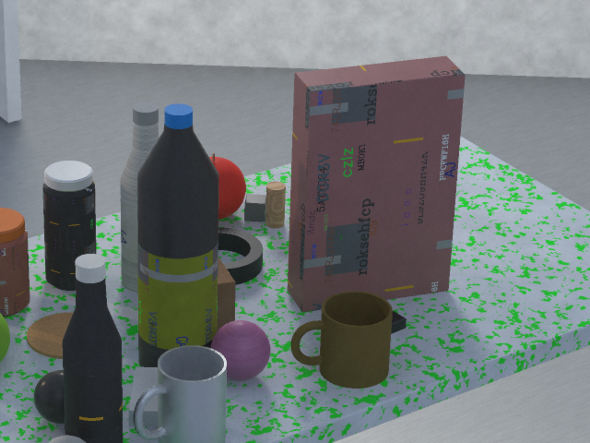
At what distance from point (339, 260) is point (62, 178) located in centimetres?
33.8

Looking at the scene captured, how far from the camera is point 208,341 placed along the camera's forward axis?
2.216m

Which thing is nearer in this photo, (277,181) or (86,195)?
(86,195)

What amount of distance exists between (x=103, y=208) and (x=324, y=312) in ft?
8.039

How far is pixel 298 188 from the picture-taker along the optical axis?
2311 mm

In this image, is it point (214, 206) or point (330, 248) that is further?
point (330, 248)

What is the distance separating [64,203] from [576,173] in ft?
8.818

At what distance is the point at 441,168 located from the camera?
2.330 metres

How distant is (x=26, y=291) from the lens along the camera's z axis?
2.331m

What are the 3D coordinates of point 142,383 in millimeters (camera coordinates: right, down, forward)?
(-166, 176, 2176)

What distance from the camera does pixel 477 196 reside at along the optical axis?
8.661 ft

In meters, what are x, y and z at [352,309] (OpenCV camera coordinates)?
(0.065, 0.099, 2.256)

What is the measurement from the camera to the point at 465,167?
2.714 m

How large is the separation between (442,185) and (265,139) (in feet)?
8.620

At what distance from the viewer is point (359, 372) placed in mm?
2207

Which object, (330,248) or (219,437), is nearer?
(219,437)

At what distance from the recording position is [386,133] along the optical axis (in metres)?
2.283
